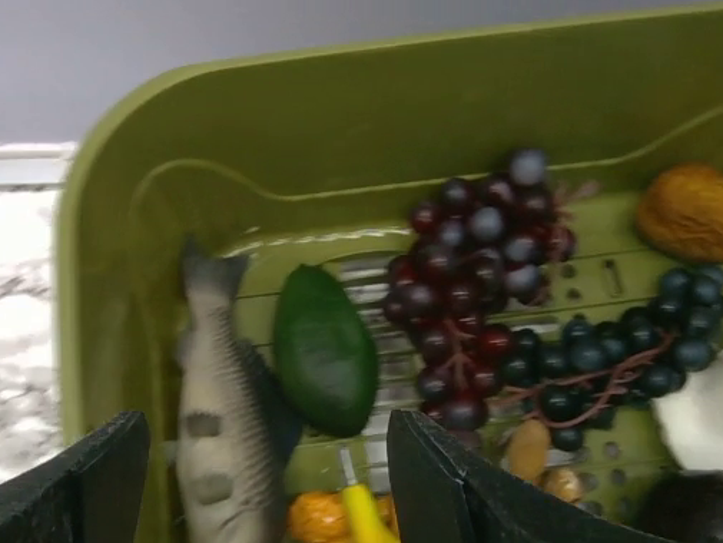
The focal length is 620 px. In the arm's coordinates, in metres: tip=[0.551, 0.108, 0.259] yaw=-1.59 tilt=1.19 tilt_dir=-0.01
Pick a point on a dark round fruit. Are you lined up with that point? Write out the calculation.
Dark round fruit: pixel (707, 510)
Spot straight below the gripper: (296, 493)
Gap right in the image ≈ 0.198 m
Gap up in the image ≈ -0.016 m
Image right, in the arm's axes = (cos(yaw), sin(yaw)) = (cos(-1.59), sin(-1.59)) = (-0.019, -1.000)
Image up, in the arm's axes = (-sin(yaw), cos(yaw)) = (1.000, -0.019)
Move = gap right × image right + gap up × image up = 0.198 × (-0.019, -1.000) + (-0.016) × (1.000, -0.019) = (-0.020, -0.198) m
Target = tip + move = (0.551, 0.108) + (-0.020, -0.198) = (0.531, -0.090) m
Distance to move = √((-0.020)² + (-0.198)²) = 0.199 m
Lined up (within 0.02 m)? 0.199 ≥ 0.02, so no
